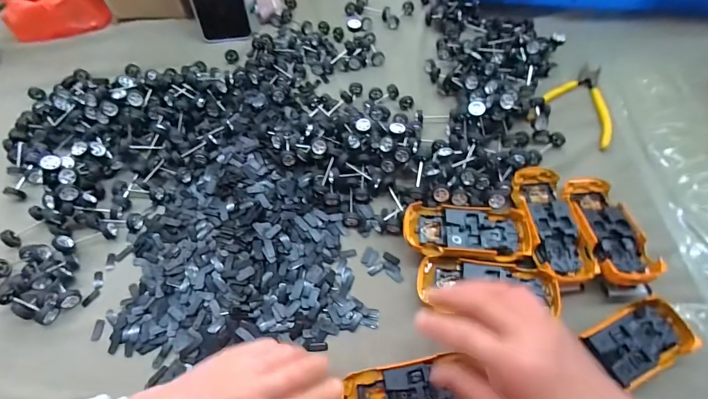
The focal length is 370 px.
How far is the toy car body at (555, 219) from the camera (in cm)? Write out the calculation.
Edges: (524, 167), (576, 285)
Physical span ~ 14.0 cm
Apparent span = sqrt((576 - 524)**2 + (285 - 167)**2) = 129 px
Distance from the camera = focal length * physical span / apparent span = 370 * 14.0 / 129 = 40.2 cm
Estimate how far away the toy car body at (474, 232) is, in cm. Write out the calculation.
Edges: (401, 228), (530, 236)
Physical span ~ 13.9 cm
Apparent span = sqrt((530 - 401)**2 + (236 - 228)**2) = 129 px
Distance from the camera = focal length * physical span / apparent span = 370 * 13.9 / 129 = 39.9 cm
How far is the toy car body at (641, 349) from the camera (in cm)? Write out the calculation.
Edges: (602, 365), (679, 315)
Physical span ~ 8.6 cm
Apparent span = sqrt((679 - 602)**2 + (365 - 315)**2) = 92 px
Distance from the camera = focal length * physical span / apparent span = 370 * 8.6 / 92 = 34.6 cm
